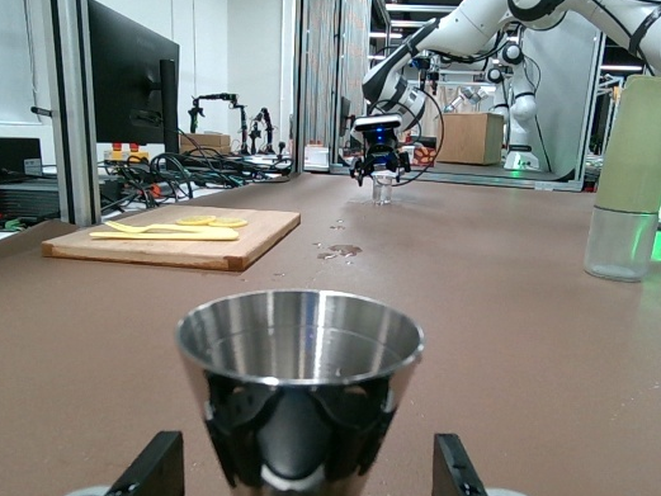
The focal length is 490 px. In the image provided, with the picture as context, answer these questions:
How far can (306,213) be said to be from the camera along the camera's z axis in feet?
3.158

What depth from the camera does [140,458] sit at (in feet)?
0.435

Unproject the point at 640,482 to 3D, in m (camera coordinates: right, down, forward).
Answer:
(0.148, 0.112, 0.227)

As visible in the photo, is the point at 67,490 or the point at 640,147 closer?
the point at 67,490

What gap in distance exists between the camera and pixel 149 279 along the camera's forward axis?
0.503 metres

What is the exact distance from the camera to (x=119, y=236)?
598 mm

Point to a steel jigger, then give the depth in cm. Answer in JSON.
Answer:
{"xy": [298, 415], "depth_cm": 7.7}

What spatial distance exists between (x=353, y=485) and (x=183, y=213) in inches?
29.61

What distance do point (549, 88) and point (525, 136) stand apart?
333 mm

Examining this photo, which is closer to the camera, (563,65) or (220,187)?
(220,187)

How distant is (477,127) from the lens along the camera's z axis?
10.514 feet

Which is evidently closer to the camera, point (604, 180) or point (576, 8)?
point (604, 180)

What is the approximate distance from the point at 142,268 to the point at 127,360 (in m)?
0.232

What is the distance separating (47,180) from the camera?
830 mm

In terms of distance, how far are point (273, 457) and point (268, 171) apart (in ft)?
5.773

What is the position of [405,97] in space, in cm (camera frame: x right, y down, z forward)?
(18.5, -37.2, 121.8)

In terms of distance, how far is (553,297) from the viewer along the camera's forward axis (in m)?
0.503

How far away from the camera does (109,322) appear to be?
1.284ft
